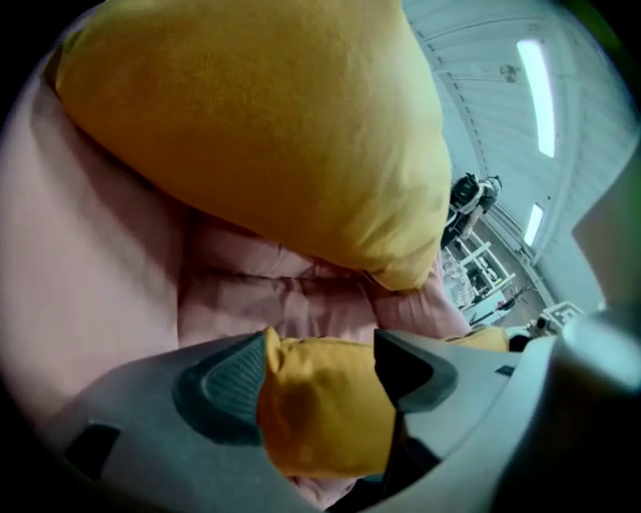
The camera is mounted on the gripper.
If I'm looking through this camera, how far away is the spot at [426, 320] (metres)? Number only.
0.26

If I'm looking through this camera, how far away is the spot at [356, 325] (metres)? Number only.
0.29

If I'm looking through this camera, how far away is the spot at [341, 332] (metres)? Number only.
0.27

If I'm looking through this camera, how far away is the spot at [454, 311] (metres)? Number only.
0.25

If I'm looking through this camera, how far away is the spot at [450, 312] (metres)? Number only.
0.25

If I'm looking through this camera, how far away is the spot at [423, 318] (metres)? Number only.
0.26

